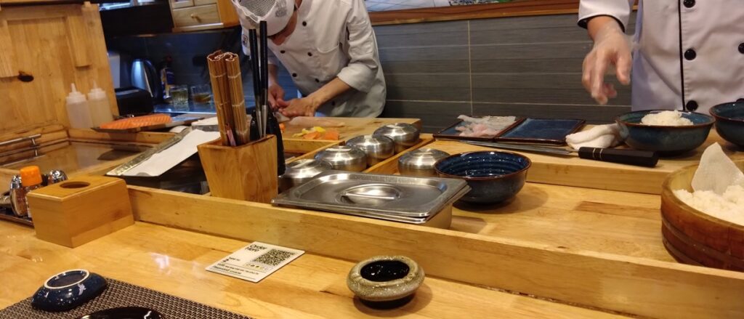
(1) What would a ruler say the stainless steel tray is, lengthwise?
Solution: 1ft
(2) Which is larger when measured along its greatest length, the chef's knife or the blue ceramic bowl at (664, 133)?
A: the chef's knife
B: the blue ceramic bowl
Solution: A
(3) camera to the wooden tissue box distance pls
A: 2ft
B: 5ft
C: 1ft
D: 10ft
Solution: B
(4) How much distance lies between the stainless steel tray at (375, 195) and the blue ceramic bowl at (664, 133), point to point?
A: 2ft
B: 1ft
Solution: A
